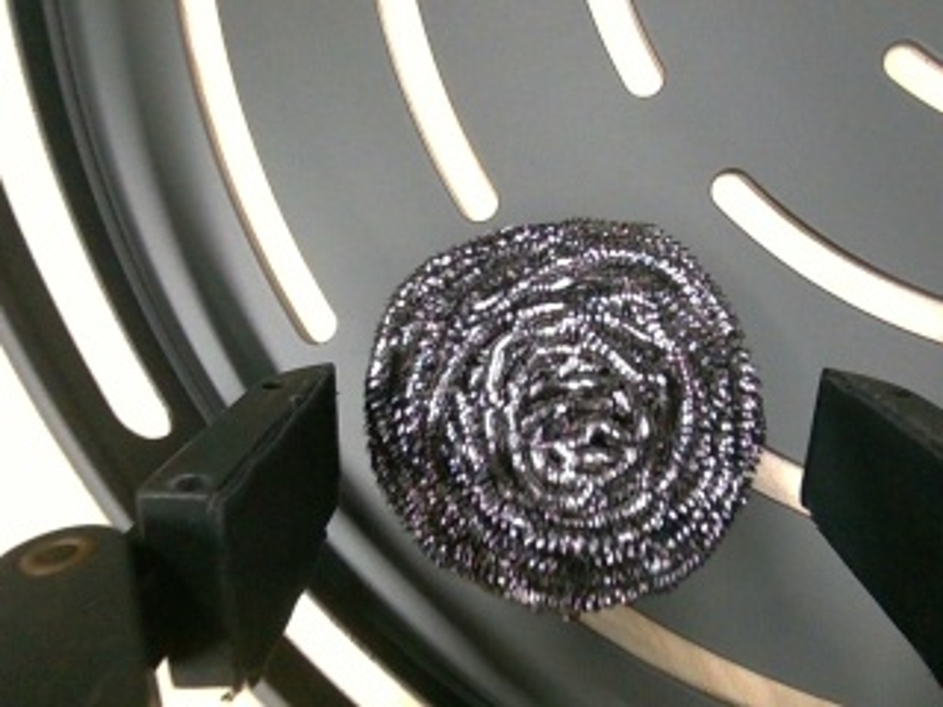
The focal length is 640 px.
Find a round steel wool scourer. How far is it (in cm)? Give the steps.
Position in the image: (567, 422)
Edges: (498, 234), (630, 603)
Apparent span = sqrt((630 - 498)**2 + (603 - 234)**2) = 392 px
Actual span ~ 5.9 cm
Depth = focal length * actual span / apparent span = 640 * 5.9 / 392 = 9.6 cm
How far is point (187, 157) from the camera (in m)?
0.131
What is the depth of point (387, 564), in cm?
13.0
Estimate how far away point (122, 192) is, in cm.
13.1
